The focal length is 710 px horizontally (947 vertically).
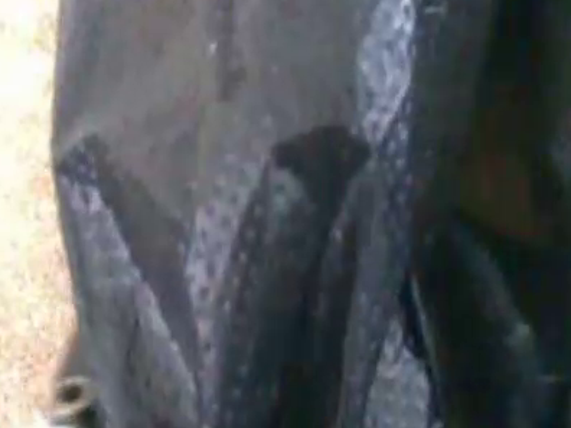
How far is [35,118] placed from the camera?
1.162ft

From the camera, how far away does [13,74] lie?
35.9cm

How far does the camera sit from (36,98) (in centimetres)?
35.7

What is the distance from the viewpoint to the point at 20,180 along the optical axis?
34.5cm
